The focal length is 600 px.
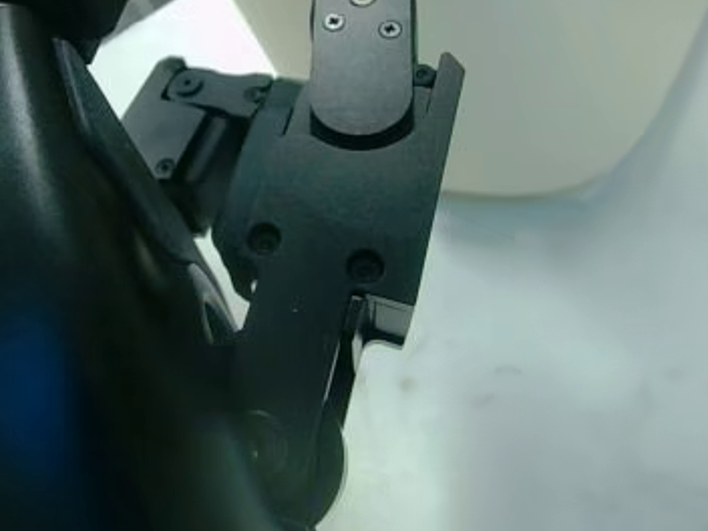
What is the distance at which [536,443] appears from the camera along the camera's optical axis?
0.194 metres

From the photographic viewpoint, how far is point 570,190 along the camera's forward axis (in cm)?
23.8

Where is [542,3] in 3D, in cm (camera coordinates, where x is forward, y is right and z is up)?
(17.5, 5.4, 7.6)

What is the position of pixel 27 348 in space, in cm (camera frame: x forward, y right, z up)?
(5.2, -3.0, -0.8)

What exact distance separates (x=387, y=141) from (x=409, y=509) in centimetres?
14.3

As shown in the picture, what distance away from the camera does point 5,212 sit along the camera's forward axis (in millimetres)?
55

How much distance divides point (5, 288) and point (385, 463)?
0.557 ft

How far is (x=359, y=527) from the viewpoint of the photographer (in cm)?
19.8

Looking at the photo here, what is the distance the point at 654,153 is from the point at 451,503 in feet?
0.463

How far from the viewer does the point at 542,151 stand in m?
0.213

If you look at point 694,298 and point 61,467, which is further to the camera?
point 694,298

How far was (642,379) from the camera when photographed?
193mm

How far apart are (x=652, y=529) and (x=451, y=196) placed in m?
0.129

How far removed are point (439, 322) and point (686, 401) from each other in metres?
0.073

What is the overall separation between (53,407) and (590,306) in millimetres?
188

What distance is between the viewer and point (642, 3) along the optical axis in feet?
0.666

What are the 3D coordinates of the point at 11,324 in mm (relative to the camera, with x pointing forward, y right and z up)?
(52, -32, -6)

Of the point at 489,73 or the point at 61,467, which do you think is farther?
the point at 489,73

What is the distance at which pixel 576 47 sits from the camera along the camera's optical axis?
0.188 m

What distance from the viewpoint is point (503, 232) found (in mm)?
239
